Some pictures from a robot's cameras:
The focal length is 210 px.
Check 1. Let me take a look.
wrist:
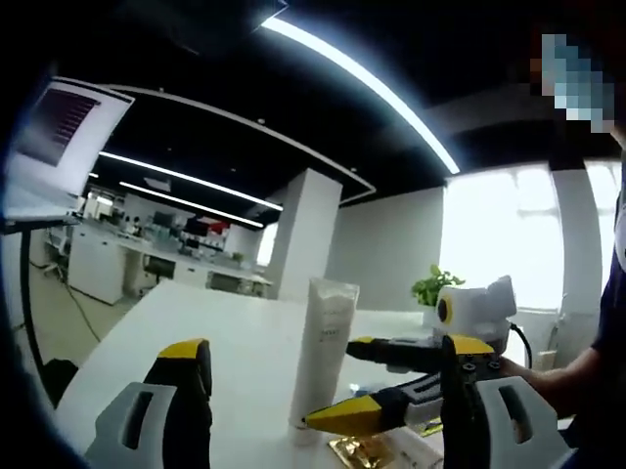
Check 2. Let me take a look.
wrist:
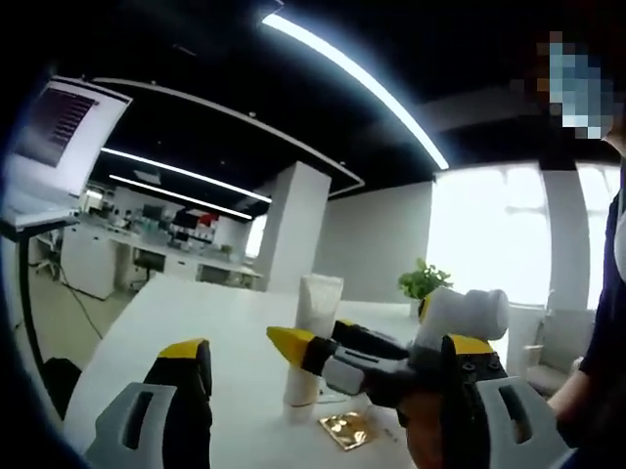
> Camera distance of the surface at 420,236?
263.7 cm.
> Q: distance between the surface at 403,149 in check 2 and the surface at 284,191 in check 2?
198.4 cm.
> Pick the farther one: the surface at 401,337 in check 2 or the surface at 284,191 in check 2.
The surface at 284,191 in check 2.
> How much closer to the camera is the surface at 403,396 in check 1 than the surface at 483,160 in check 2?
201.3 cm.
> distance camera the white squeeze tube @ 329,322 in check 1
16.5 cm.
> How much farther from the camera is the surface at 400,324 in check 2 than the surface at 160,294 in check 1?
36.7 cm.
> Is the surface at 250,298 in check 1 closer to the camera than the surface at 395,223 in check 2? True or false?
True.
